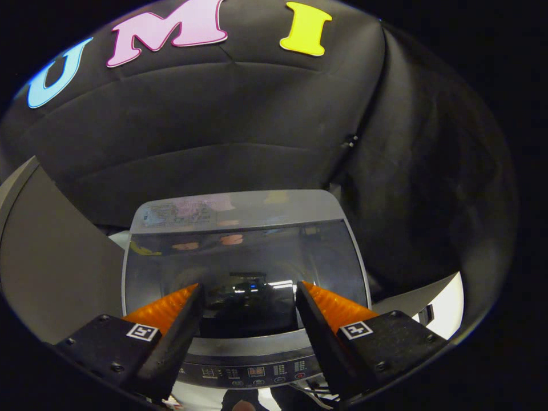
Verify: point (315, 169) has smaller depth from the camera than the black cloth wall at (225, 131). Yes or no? no
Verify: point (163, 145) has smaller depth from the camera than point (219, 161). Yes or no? yes
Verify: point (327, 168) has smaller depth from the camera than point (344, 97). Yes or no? no
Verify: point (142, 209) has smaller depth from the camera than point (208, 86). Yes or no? yes
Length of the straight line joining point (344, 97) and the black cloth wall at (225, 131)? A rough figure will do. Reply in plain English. My estimate is 472 mm.
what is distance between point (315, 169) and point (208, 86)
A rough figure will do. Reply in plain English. Approximately 632 mm.
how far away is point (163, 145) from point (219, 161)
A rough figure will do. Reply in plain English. Roughly 227 mm in a straight line.
